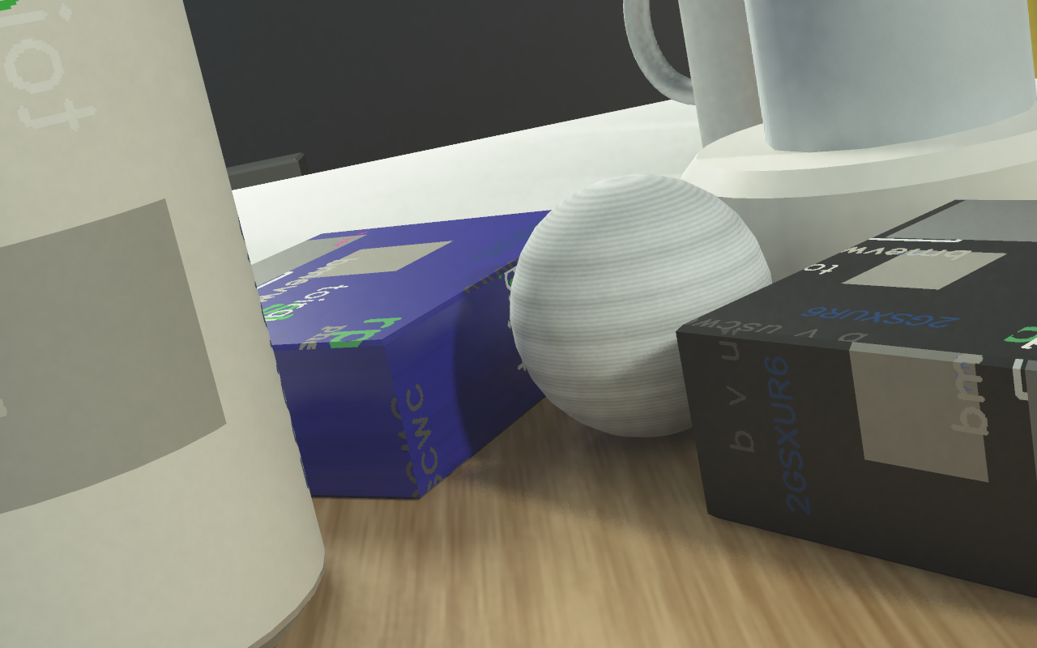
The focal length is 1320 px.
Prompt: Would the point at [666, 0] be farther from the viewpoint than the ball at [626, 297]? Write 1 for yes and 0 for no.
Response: 1

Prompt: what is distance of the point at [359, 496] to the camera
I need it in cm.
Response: approximately 21.7 centimeters

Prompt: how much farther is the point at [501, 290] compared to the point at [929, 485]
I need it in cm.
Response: approximately 8.4 centimeters

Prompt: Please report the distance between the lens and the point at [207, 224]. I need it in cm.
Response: approximately 16.1 centimeters

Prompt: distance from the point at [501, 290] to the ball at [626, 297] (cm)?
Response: approximately 4.5 centimeters

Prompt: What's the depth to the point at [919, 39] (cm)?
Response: approximately 22.9 centimeters

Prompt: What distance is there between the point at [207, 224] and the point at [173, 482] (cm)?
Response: approximately 3.1 centimeters

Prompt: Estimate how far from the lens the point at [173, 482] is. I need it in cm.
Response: approximately 15.4 centimeters

